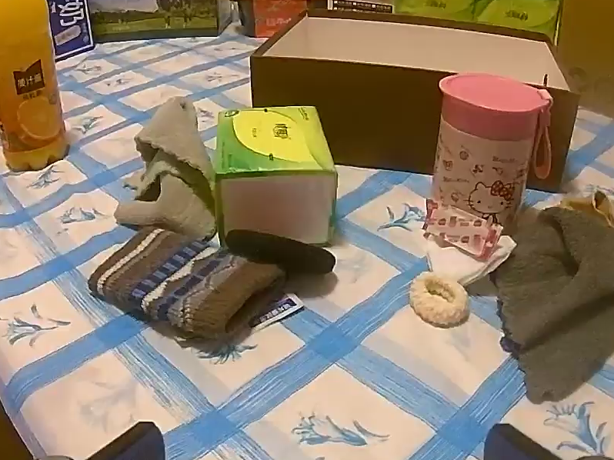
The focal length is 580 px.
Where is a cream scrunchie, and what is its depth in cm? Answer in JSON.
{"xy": [440, 301], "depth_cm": 42.7}
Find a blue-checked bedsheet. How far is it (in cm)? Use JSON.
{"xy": [325, 441], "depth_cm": 34.7}
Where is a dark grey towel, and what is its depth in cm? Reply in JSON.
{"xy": [572, 285], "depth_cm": 38.4}
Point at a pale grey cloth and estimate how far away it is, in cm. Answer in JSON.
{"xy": [171, 187], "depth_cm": 49.1}
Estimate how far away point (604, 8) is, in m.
0.681
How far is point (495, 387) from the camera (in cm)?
38.2
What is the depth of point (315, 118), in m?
0.524
